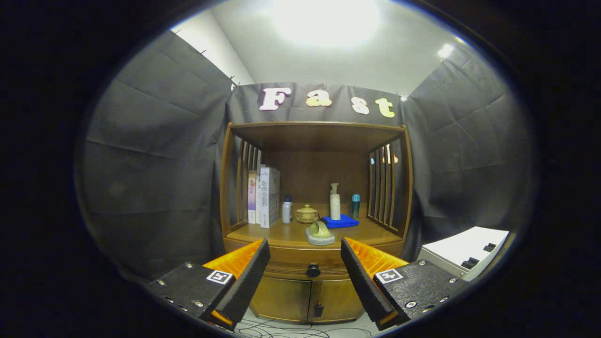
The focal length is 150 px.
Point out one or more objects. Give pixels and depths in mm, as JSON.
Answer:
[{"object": "teal bottle", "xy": [356, 206], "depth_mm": 623}, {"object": "countertop stand books", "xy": [264, 196], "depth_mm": 521}, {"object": "pump bottle", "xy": [335, 201], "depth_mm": 638}, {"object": "lidded cup", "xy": [307, 213], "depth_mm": 601}, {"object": "small white bottle", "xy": [287, 210], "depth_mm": 592}, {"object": "blue cloth", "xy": [341, 221], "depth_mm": 580}]

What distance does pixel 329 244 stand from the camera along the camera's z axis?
0.386 meters

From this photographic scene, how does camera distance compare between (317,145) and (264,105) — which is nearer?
(317,145)

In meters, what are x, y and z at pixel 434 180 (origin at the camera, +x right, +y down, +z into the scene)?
(1.001, 0.047, 0.875)

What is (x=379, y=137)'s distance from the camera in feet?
1.564

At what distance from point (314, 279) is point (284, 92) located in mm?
1566

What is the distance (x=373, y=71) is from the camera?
4.889 ft

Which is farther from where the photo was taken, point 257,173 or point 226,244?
point 257,173

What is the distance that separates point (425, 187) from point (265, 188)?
1171 millimetres

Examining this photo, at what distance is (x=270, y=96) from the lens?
1.257 metres

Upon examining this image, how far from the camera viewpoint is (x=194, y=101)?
0.821 m

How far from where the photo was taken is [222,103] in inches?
44.76

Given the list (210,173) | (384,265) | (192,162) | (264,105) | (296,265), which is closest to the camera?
(384,265)

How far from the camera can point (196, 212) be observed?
2.607 feet

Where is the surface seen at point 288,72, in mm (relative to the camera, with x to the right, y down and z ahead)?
(-240, -1694, 1726)

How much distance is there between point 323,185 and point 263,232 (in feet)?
1.258

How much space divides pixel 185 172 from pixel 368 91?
1.781 m

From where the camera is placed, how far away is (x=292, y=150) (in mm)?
731
